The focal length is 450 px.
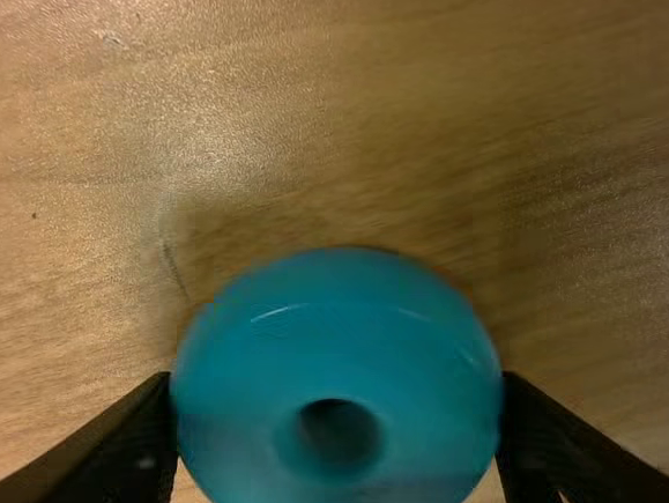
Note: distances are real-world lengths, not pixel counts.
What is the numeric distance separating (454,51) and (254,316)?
0.055 m

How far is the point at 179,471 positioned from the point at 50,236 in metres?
0.063

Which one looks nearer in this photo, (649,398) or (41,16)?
(41,16)

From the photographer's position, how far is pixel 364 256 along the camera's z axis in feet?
0.279

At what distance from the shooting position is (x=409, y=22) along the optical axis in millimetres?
73

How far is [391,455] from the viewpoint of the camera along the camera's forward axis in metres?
0.082

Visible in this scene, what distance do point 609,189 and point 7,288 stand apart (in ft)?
0.392

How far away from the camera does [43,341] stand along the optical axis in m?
0.095

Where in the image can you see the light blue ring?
[243, 376]

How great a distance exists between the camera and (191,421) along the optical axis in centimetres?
8.1

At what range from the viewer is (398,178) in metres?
0.083

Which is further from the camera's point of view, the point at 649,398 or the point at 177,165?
the point at 649,398

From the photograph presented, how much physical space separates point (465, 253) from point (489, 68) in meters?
0.034

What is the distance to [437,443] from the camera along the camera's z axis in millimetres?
81

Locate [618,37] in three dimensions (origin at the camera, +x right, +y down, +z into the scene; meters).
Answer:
(0.047, -0.036, 0.075)

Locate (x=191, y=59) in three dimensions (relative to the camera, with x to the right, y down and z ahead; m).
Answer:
(-0.024, -0.032, 0.075)

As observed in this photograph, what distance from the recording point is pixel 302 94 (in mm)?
77
